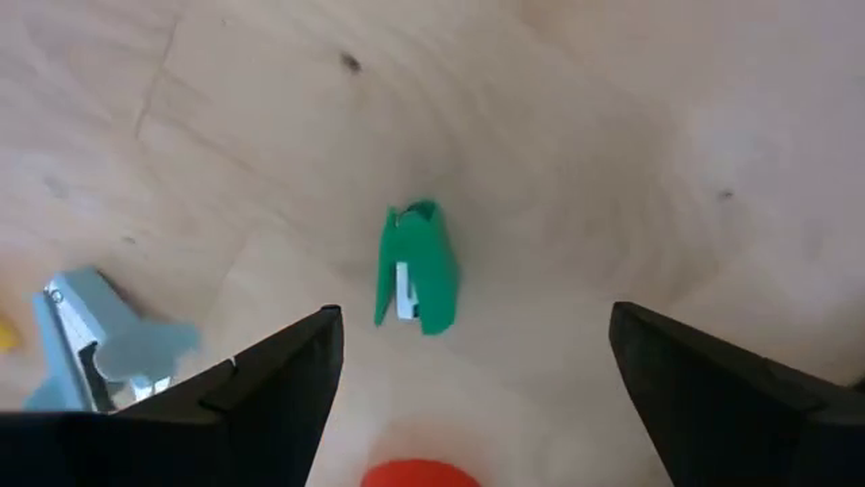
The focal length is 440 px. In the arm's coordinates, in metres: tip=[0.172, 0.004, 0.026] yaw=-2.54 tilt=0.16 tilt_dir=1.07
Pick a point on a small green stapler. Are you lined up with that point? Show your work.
Small green stapler: at (414, 265)
Spot straight below the gripper: (481, 264)
Offset right in the image: about -0.019 m
Offset up in the image: about 0.004 m
Image right, in the arm's axes = (cos(yaw), sin(yaw)) = (cos(-2.54), sin(-2.54)) = (-0.824, -0.566)
Image up, in the arm's axes = (-sin(yaw), cos(yaw)) = (0.566, -0.824)
Move = offset right * image right + offset up * image up = -0.019 * (-0.824, -0.566) + 0.004 * (0.566, -0.824) = (0.018, 0.007) m
New position = tip + move = (0.172, 0.004) + (0.018, 0.007) = (0.190, 0.011) m
Distance to move = sqrt(0.018^2 + 0.007^2) = 0.019 m
Lined up (within 0.02 m)? 0.019 < 0.02, so yes
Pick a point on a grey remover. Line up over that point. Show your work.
Grey remover: at (93, 332)
Spot straight below the gripper: (481, 264)
Offset right in the image: about -0.130 m
Offset up in the image: about -0.026 m
Image right, in the arm's axes = (cos(yaw), sin(yaw)) = (cos(-2.54), sin(-2.54)) = (-0.824, -0.566)
Image up, in the arm's axes = (-sin(yaw), cos(yaw)) = (0.566, -0.824)
Move = offset right * image right + offset up * image up = -0.130 * (-0.824, -0.566) + (-0.026) * (0.566, -0.824) = (0.092, 0.095) m
New position = tip + move = (0.172, 0.004) + (0.092, 0.095) = (0.264, 0.099) m
Distance to move = sqrt(0.092^2 + 0.095^2) = 0.132 m
Lined up already (within 0.02 m)? 0.132 >= 0.02, so no
